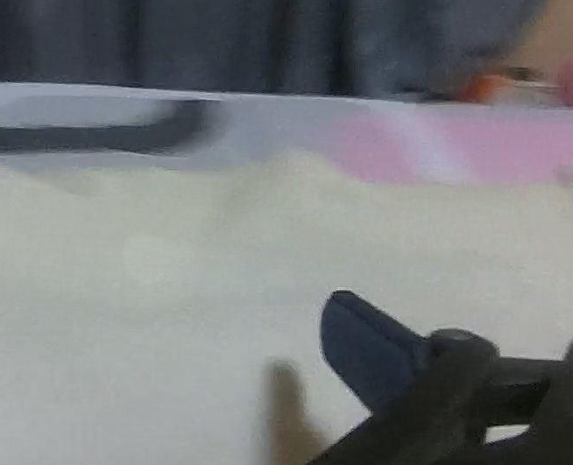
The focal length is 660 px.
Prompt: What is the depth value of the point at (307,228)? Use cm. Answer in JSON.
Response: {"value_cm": 25.3}

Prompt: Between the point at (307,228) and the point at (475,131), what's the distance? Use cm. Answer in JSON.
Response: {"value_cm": 13.7}

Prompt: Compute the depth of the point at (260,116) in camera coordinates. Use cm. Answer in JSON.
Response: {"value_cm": 32.0}

